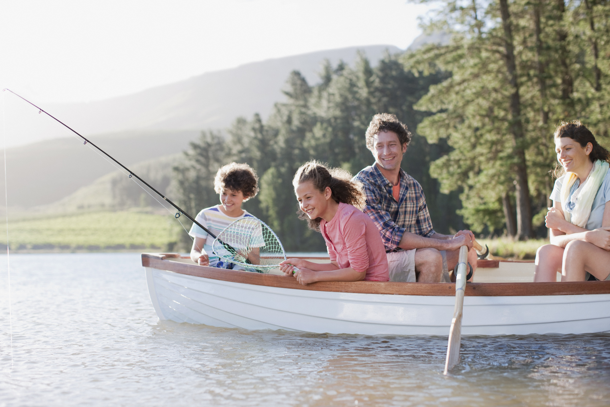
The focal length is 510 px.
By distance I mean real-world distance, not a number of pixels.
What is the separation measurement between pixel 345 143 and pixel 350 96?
12.5 feet

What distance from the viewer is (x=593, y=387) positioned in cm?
276

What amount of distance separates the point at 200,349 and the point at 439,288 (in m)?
1.78

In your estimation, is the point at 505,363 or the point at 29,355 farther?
the point at 29,355

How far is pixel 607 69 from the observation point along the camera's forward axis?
13.3 meters

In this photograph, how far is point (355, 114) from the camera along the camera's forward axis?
40.8 m

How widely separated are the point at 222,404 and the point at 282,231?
33.2 meters

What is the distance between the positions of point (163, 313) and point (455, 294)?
291 cm

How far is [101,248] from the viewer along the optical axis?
44000 mm

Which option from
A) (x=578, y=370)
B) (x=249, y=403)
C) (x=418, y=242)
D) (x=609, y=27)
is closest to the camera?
(x=249, y=403)

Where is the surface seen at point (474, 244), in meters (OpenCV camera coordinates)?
(1.43, 0.35, 4.32)

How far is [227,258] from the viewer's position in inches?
163

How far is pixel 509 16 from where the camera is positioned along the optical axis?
1492 cm

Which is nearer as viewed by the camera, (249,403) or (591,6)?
(249,403)

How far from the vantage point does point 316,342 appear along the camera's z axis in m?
3.78

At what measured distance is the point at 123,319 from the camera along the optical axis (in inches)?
223

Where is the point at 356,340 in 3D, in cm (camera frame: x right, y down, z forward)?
(38, 100, 374)

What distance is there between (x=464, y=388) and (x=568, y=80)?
14.8m

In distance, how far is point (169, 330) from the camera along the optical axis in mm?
4645

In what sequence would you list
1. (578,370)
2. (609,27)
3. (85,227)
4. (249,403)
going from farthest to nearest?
(85,227) > (609,27) > (578,370) > (249,403)

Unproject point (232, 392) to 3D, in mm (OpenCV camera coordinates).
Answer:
(-392, 1026, 2783)

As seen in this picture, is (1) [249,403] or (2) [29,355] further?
(2) [29,355]

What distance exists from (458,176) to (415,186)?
12296 mm
